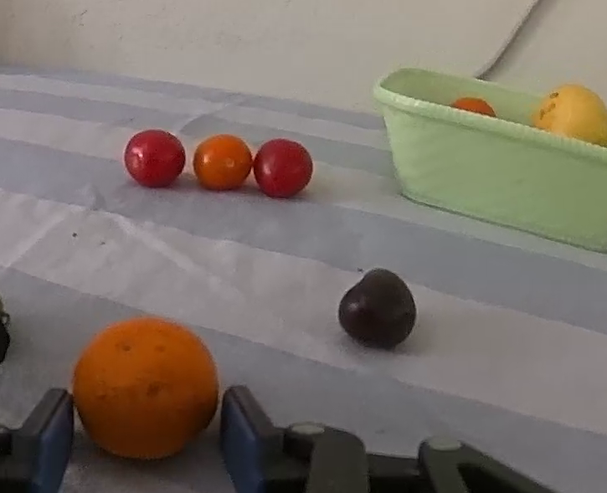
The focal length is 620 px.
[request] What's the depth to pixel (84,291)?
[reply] 21 cm
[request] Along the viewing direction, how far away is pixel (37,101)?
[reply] 42 cm
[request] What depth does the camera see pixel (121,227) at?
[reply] 26 cm
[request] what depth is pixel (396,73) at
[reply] 39 cm
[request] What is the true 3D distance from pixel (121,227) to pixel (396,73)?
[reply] 22 cm
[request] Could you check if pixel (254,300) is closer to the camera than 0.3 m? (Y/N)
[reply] Y
